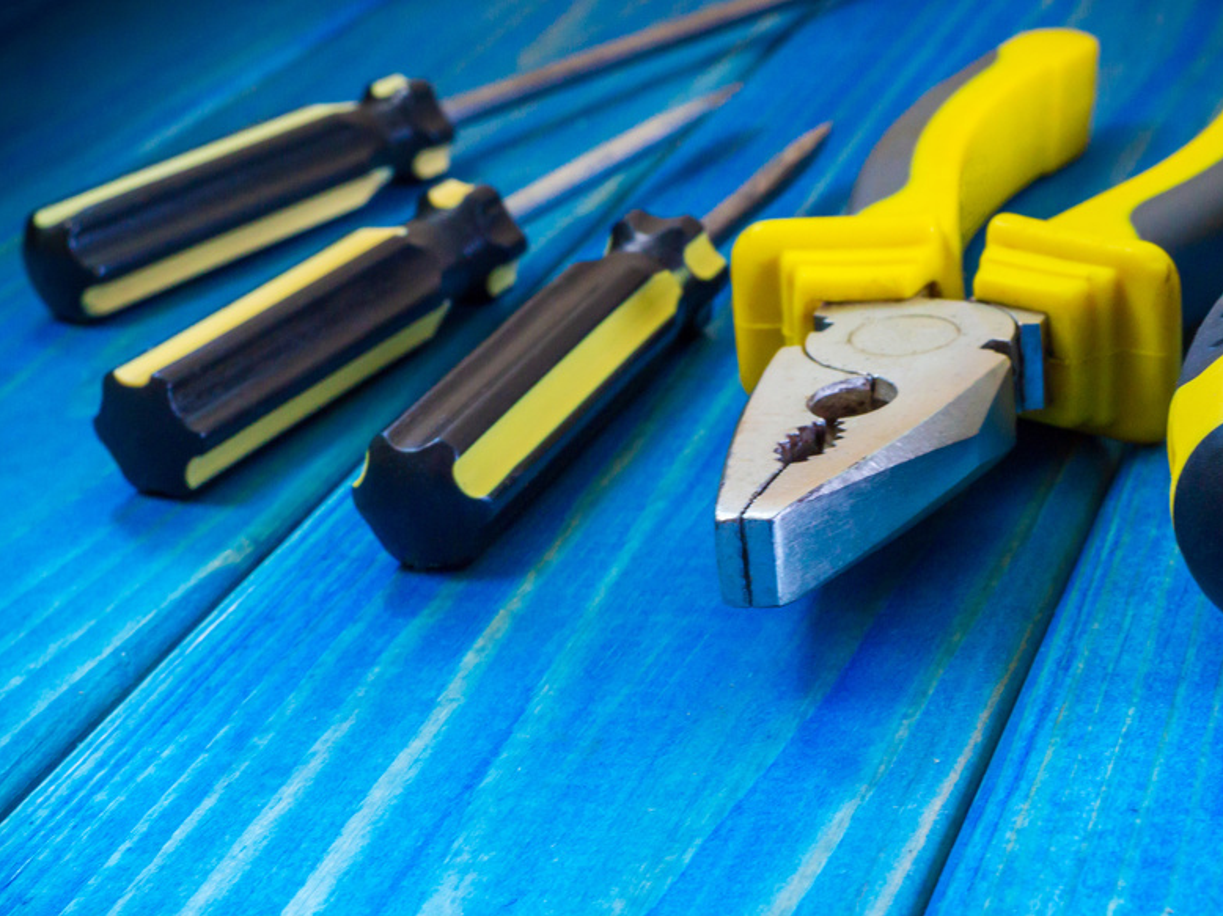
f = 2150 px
1. Need depth of the spot at (104, 282) from the camera. Give it in millimetres.
326 mm
2. What's the depth of the hand tool near (330, 322) in this frame? Give it in millimetres.
292 mm
3. How much distance separates the camera from the yellow plastic handle grip near (1170, 241)? Give it in millimetres.
262 mm
4. Give me the depth of the pliers near (1032, 313). Give it in millimetres.
254 mm
5. If I'm looking through this camera, how far away is the spot at (488, 376)? Give it in millimetres.
265 mm
